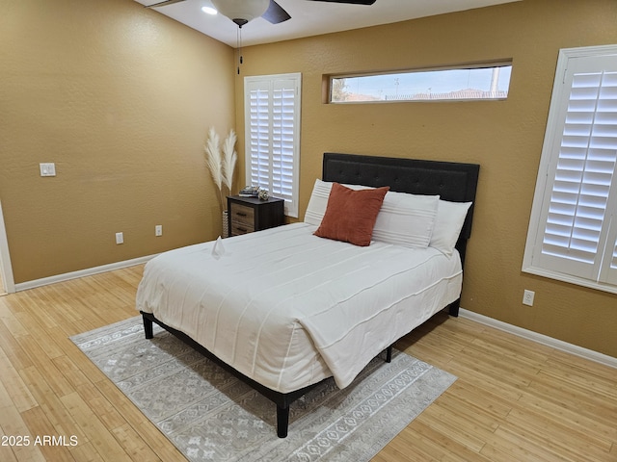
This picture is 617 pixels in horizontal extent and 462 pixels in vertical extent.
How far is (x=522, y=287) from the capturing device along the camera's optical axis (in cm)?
310

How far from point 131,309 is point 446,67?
3.48m

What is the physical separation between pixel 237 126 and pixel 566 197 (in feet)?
12.7

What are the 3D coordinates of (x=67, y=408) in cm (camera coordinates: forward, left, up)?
(218, 136, -100)

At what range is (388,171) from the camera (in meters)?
3.65

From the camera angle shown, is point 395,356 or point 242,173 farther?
point 242,173

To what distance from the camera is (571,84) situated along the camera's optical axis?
2.67 meters

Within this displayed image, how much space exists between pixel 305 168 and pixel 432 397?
2.86 meters

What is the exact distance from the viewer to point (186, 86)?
14.9 ft

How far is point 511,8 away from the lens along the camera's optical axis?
2867 millimetres

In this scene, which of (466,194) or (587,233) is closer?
(587,233)

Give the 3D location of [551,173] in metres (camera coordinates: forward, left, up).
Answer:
(2.82, -1.78, 0.42)

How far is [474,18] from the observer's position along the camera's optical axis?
120 inches

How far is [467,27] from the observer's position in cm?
309

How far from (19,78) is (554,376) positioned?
4.87 meters

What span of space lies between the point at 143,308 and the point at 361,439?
1.73 m

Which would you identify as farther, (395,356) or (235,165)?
(235,165)

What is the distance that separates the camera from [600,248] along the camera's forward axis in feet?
8.80

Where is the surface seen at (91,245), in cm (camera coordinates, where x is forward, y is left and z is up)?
(408, 230, -16)

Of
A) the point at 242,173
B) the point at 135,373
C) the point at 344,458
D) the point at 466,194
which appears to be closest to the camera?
the point at 344,458

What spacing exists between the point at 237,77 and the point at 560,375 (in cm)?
464

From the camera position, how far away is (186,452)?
1900mm

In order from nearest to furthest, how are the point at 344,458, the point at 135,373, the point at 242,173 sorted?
the point at 344,458
the point at 135,373
the point at 242,173
